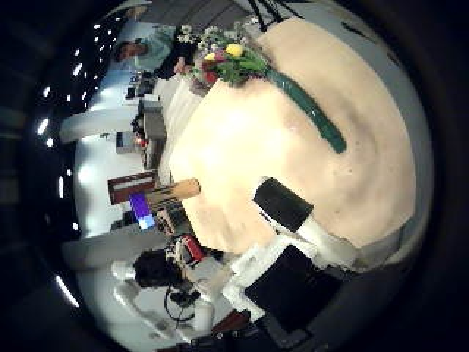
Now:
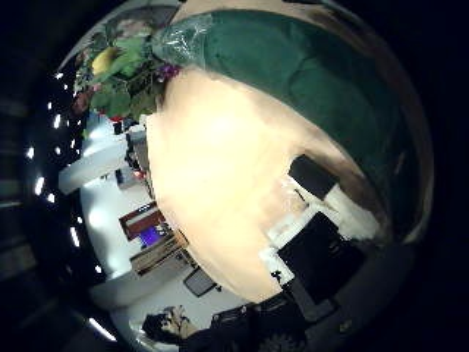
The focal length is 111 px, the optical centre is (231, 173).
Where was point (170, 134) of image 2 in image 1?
[240, 102]
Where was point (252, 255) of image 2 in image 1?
[271, 168]
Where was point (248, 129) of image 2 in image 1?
[285, 109]
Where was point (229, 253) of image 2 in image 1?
[252, 174]
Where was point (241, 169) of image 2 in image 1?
[279, 121]
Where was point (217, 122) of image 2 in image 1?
[274, 104]
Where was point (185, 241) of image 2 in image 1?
[199, 188]
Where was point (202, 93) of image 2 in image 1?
[271, 93]
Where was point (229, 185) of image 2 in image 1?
[271, 127]
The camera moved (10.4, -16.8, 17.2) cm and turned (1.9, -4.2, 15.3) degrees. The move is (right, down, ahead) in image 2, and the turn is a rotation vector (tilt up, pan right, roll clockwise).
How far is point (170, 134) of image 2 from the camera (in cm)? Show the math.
In image 1: (240, 102)
Lens distortion: too large to triangulate
Depth ≈ 18.3 cm
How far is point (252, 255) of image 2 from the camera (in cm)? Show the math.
In image 1: (271, 168)
Lens distortion: too large to triangulate
Depth ≈ 14.6 cm
